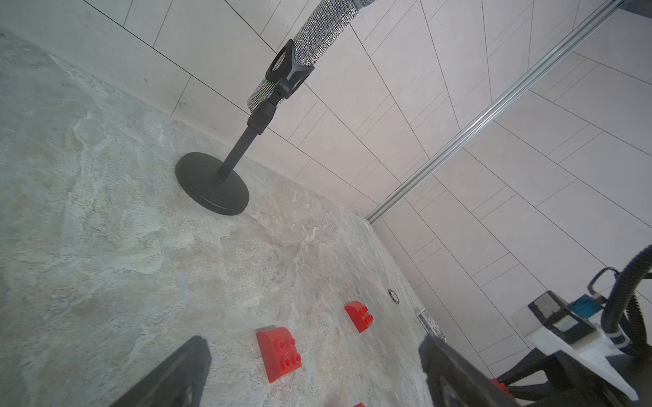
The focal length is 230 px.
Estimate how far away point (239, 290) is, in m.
0.258
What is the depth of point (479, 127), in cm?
76.7
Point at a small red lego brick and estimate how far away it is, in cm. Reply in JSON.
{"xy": [282, 358], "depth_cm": 22.2}
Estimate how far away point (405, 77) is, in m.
0.543
